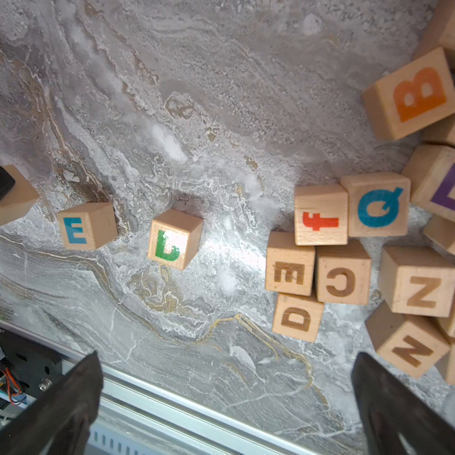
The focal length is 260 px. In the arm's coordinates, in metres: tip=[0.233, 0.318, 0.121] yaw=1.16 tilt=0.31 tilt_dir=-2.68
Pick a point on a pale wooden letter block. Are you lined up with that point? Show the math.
Pale wooden letter block: pixel (411, 98)
Going straight down, the gripper lands at: (258, 255)
Gap right in the picture ~ 0.074 m
Gap up in the picture ~ 0.096 m
Picture right, in the arm's axes = (cos(yaw), sin(yaw)) = (cos(1.16), sin(1.16)) = (0.399, 0.917)
Picture up, in the arm's axes = (-sin(yaw), cos(yaw)) = (-0.917, 0.399)
Move = gap right * picture right + gap up * picture up = 0.074 * (0.399, 0.917) + 0.096 * (-0.917, 0.399) = (-0.059, 0.106) m
New position = tip + move = (0.233, 0.318) + (-0.059, 0.106) = (0.174, 0.424) m
Length of the move = sqrt((-0.059)**2 + 0.106**2) = 0.121 m
Lined up (within 0.02 m)? 0.121 >= 0.02, so no
